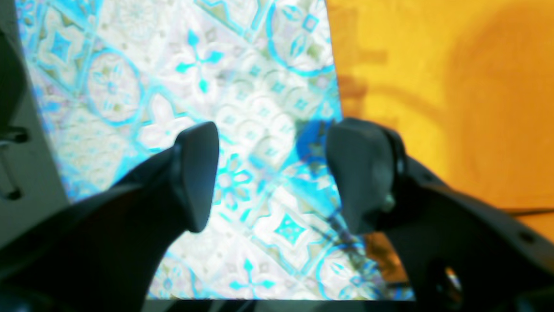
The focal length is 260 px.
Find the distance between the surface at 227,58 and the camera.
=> The camera is 26.4 centimetres from the surface at 227,58.
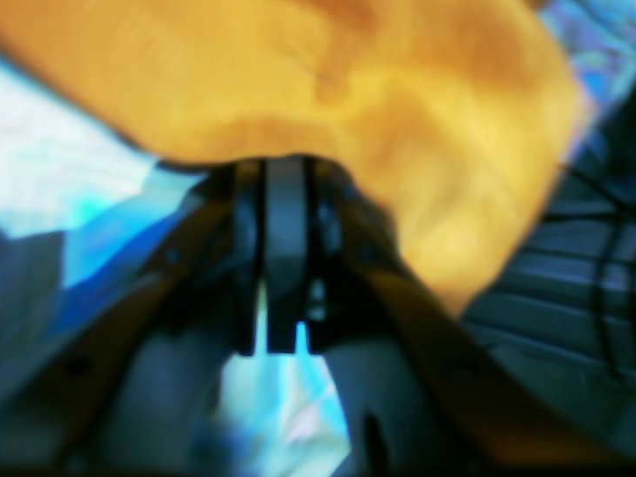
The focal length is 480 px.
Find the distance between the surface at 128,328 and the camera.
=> The camera is 6.5 centimetres from the surface at 128,328.
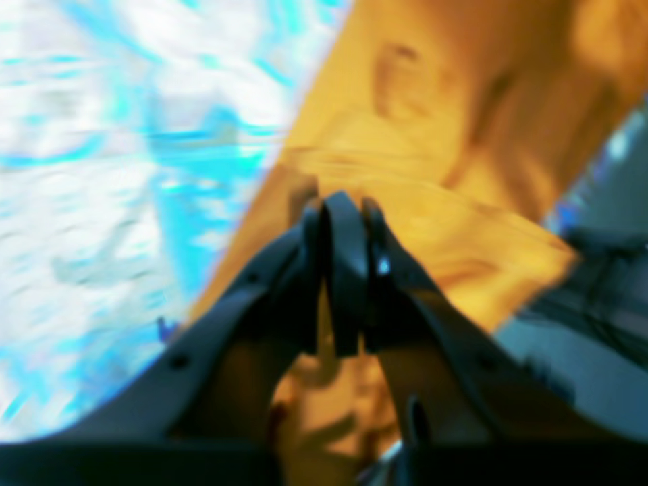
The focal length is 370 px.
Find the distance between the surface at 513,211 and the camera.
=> The camera is 20.5 centimetres from the surface at 513,211.
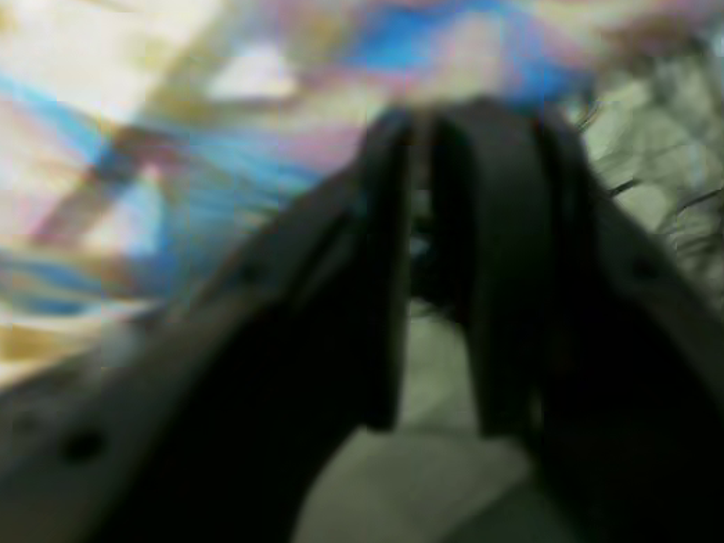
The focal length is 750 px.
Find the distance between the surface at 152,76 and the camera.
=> The camera is 15.4 centimetres from the surface at 152,76.
